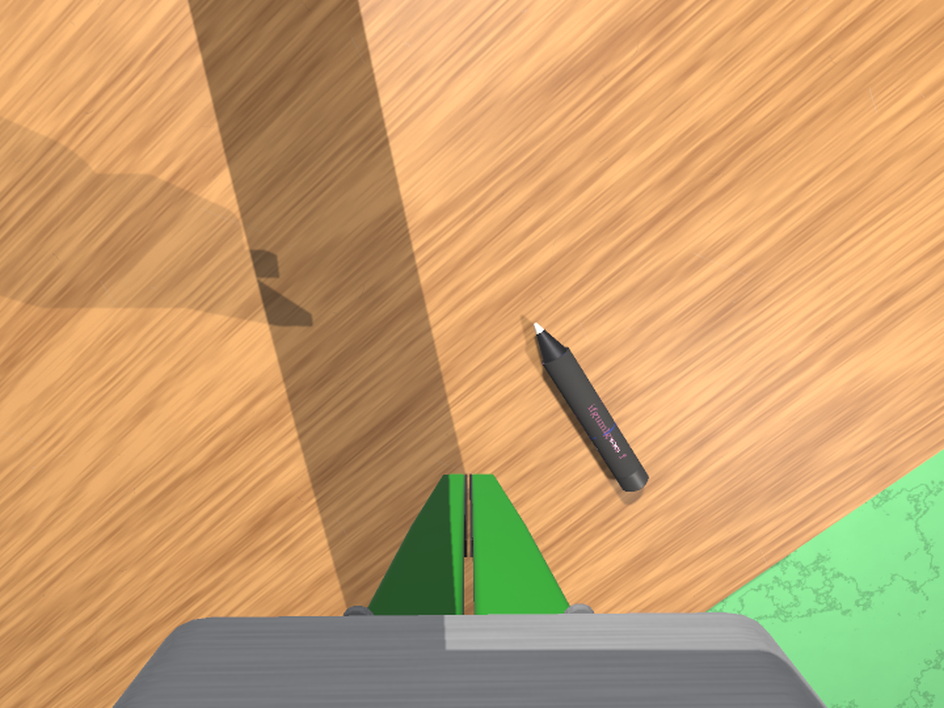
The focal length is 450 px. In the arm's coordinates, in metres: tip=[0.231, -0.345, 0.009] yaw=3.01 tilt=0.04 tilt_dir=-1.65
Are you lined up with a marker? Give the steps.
Marker: at (590, 412)
Where the gripper would land: (468, 391)
Gap right in the picture ≈ 0.061 m
Gap up in the picture ≈ -0.006 m
Picture right, in the arm's axes = (cos(yaw), sin(yaw)) = (cos(3.01), sin(3.01)) = (-0.991, 0.131)
Picture up, in the arm's axes = (-sin(yaw), cos(yaw)) = (-0.131, -0.991)
Move = gap right × picture right + gap up × picture up = 0.061 × (-0.991, 0.131) + (-0.006) × (-0.131, -0.991) = (-0.060, 0.014) m
Goal = tip + move = (0.231, -0.345) + (-0.060, 0.014) = (0.171, -0.331) m
Distance to move = √((-0.060)² + 0.014²) = 0.062 m
Lined up (within 0.02 m)? 0.062 ≥ 0.02, so no
